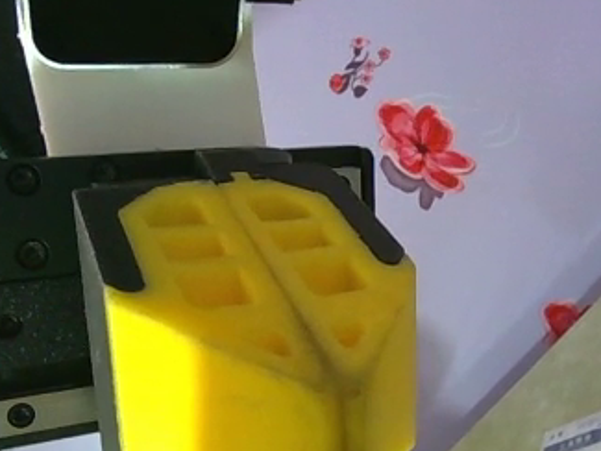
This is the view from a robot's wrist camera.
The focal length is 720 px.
Given the spot at (187, 341) and the spot at (39, 381), return the one farther from the camera. -> It's the spot at (39, 381).
farther from camera: the spot at (503, 243) than the spot at (12, 368)? (yes/no) -> Yes
Does the spot at (505, 172) lie beyond 100 cm of the camera? (yes/no) -> No
